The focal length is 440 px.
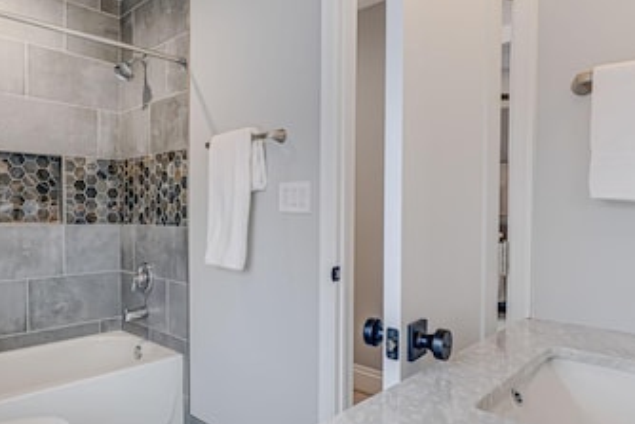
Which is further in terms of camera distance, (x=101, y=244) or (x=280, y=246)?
(x=101, y=244)

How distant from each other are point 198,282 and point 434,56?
1.75 metres

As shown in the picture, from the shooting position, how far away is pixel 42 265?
7.91 ft

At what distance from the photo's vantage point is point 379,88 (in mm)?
2906

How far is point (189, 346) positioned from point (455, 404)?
6.18 feet

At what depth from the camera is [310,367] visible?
179cm

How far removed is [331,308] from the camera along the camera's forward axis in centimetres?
174

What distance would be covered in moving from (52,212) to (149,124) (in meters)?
0.74

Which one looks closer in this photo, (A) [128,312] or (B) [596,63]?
(B) [596,63]

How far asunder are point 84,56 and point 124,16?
390 mm

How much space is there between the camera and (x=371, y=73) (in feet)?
9.73

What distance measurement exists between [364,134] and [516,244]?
1784 millimetres

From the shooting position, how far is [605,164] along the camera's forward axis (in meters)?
1.15

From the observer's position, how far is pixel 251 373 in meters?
2.01

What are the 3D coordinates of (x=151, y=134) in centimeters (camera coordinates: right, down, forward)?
(-98, -45, 255)

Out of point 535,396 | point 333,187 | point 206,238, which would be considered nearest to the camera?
point 535,396

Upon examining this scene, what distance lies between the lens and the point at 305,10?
1.82m

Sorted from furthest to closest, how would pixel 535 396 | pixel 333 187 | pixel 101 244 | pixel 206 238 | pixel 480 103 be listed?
1. pixel 101 244
2. pixel 206 238
3. pixel 333 187
4. pixel 480 103
5. pixel 535 396

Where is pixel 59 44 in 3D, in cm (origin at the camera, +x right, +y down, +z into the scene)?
(-148, -95, 248)

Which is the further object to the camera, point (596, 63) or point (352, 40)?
point (352, 40)

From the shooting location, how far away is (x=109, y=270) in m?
2.68

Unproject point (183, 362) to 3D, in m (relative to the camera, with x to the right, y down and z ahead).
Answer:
(-0.73, 0.81, 2.33)

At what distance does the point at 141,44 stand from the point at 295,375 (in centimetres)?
210
